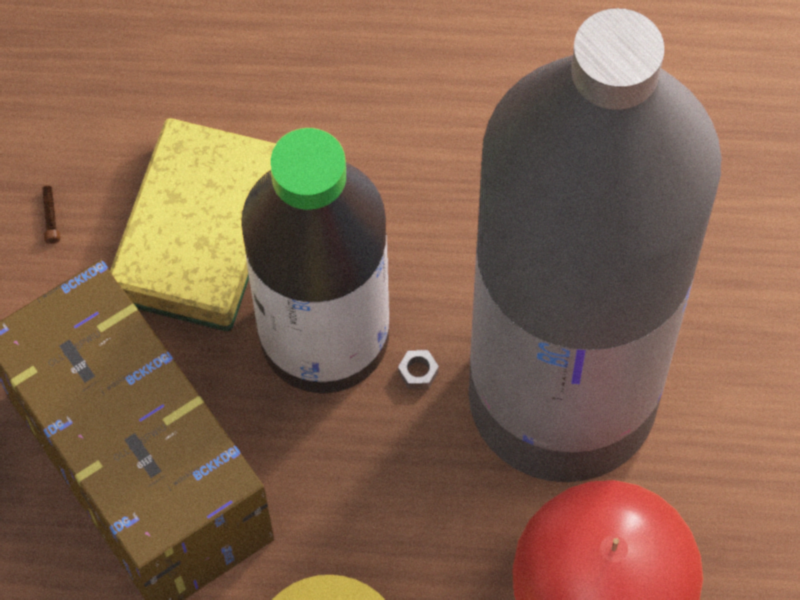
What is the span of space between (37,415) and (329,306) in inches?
5.24

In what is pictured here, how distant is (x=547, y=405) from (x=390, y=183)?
7.42 inches

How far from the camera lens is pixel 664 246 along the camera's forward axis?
0.791 m

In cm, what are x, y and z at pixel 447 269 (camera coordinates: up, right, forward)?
(1.4, 2.3, 104.7)

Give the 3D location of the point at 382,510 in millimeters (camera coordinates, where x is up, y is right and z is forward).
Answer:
(-95, -8, 998)

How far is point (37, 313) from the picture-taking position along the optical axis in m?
0.958

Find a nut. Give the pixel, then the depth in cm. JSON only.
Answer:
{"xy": [414, 359], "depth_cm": 102.3}

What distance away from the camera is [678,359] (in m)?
1.027

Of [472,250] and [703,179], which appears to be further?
[472,250]

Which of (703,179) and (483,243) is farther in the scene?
(483,243)

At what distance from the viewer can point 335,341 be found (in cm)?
96.8

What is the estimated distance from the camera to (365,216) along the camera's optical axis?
2.980ft

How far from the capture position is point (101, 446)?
3.060 ft

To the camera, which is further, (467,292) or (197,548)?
(467,292)

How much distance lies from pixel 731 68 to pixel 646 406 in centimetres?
22.0

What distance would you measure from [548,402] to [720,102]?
0.237 metres

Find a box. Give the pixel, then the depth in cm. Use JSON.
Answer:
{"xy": [131, 437], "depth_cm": 93.4}

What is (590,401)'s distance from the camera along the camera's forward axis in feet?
2.992

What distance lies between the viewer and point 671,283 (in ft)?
2.718
